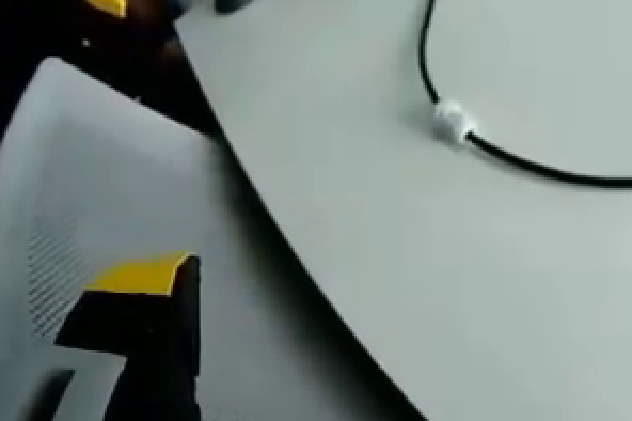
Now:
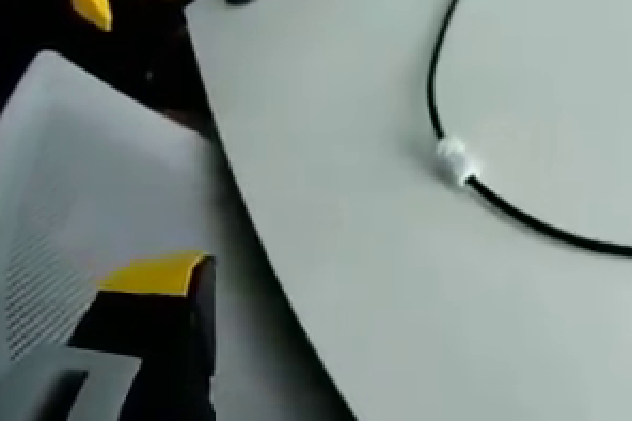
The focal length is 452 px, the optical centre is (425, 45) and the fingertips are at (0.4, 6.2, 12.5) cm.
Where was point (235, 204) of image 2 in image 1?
[247, 193]
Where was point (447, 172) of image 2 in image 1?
[446, 132]
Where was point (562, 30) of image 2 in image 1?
[540, 0]
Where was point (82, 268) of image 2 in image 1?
[101, 261]
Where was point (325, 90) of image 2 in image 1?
[323, 76]
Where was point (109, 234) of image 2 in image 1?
[126, 228]
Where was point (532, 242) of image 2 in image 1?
[532, 184]
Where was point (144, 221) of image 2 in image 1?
[158, 216]
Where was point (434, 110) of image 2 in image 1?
[428, 79]
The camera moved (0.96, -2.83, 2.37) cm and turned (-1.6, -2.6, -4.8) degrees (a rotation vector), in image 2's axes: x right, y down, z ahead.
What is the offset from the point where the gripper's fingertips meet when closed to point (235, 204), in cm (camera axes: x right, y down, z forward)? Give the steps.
Same point in image 1: (247, 193)
Lens distortion: too large to triangulate
Depth ~ 32.6 cm
Right of the camera ~ -15.3 cm
Down from the camera ~ 12.8 cm
From the fingertips = (right, down, depth) - fingertips = (-15.3, 12.8, 32.6) - (0.4, 6.2, 12.5) = (-15.7, 6.6, 20.1) cm
Between the fingers? no
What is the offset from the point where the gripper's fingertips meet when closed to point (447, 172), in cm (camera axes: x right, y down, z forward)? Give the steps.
Same point in image 1: (446, 132)
Lens distortion: small
With the camera's turn undone = (446, 132) rotated by (1.6, 2.6, 4.8) degrees = (460, 122)
Disparity in y = 122 - 172 = -50 px
Pixels from centre = 122 - 45 = 77 px
Depth = (focal length * move down - pixels from centre * move ahead) / disparity = (452 * (-2.83) - 77 * 2.37) / (-50) = (-1279.16 - 182.49) / (-50) = -1461.65 / (-50) = 29.2 cm
Right of the camera ~ 1.5 cm
Down from the camera ~ 8.4 cm
From the fingertips = (right, down, depth) - fingertips = (1.5, 8.4, 29.2) - (0.4, 6.2, 12.5) = (1.1, 2.2, 16.7) cm
Between the fingers? no
